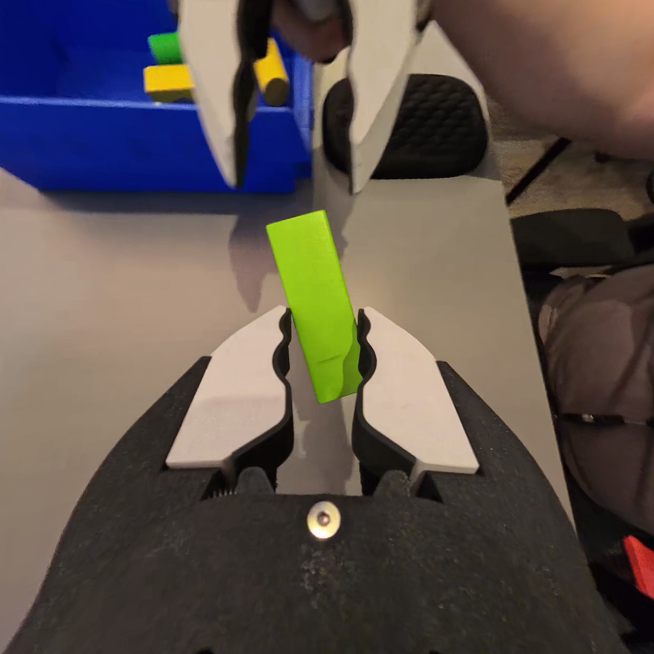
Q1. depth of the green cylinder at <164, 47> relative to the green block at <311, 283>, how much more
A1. About 157mm

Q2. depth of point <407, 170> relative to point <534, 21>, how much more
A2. About 97mm

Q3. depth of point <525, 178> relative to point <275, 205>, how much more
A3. About 456mm

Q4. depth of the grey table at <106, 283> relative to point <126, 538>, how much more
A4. About 214mm

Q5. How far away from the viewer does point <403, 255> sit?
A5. About 286mm

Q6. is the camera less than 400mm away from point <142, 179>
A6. Yep

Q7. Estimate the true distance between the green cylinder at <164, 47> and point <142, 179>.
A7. About 153mm

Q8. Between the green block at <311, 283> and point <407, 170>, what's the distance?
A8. About 241mm

